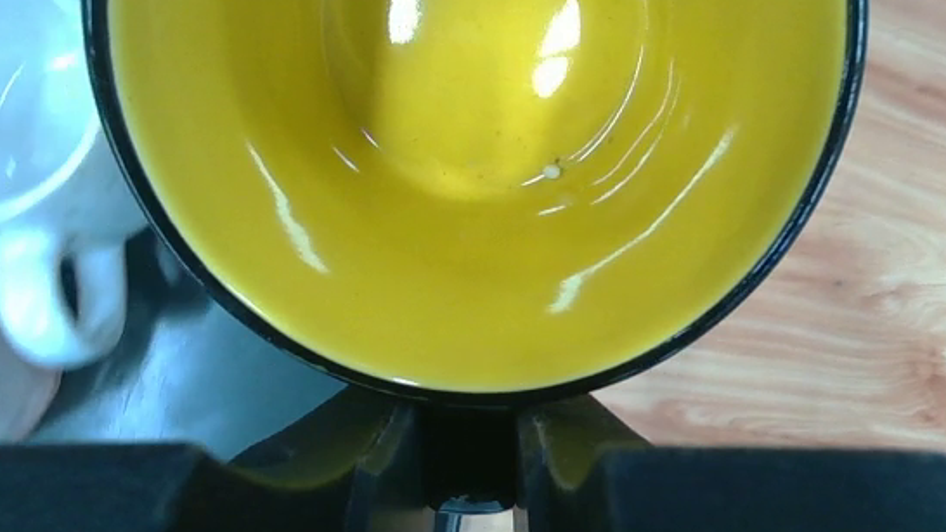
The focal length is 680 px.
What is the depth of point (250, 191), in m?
0.10
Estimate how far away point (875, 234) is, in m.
0.33
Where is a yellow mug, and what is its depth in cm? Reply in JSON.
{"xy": [479, 113], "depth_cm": 13.1}
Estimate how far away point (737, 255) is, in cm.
8.6
